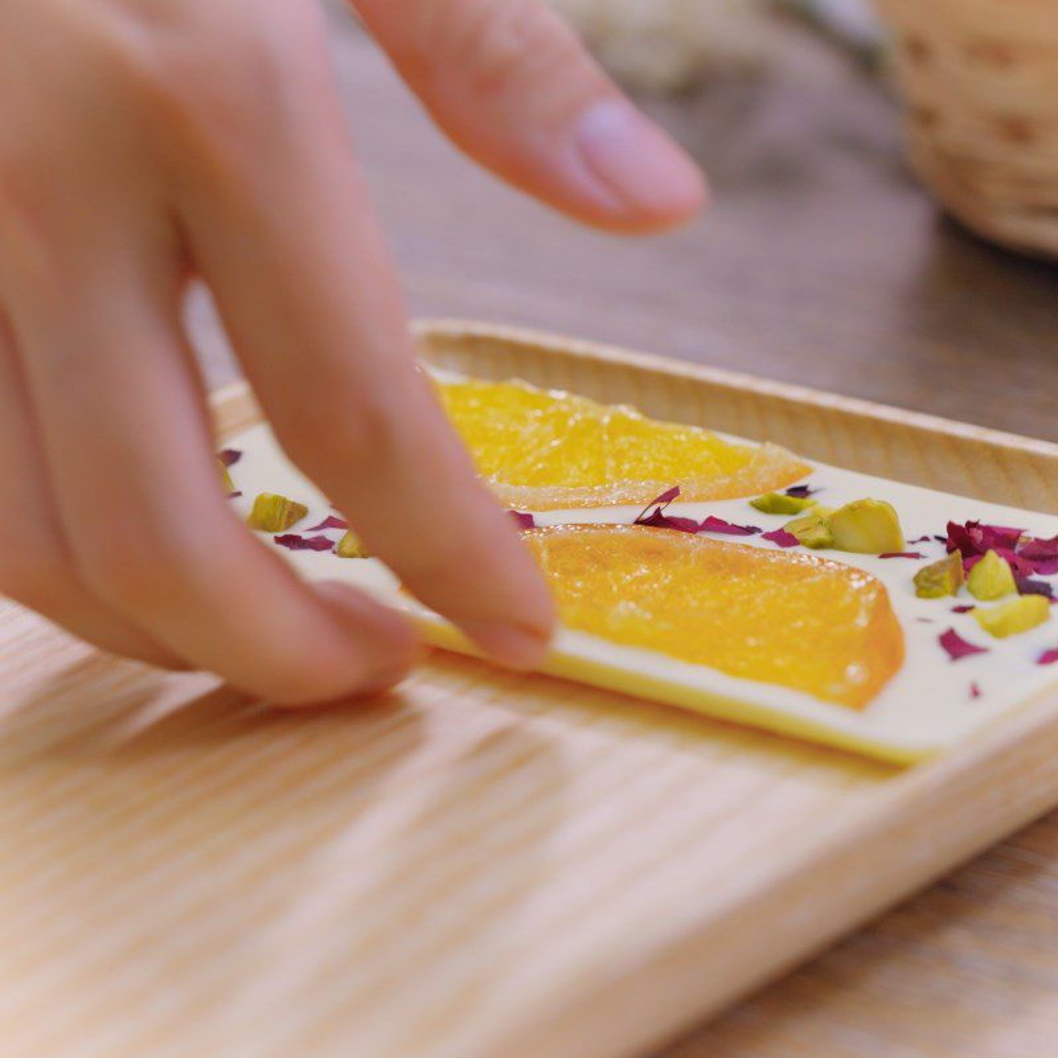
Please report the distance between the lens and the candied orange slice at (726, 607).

320 millimetres.

